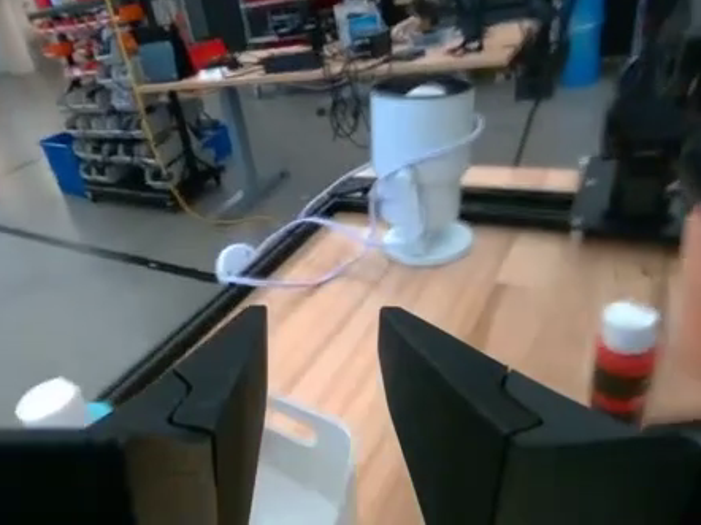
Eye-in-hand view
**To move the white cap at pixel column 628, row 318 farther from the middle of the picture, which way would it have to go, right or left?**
Right.

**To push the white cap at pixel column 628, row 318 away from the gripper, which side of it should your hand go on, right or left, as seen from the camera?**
Left.

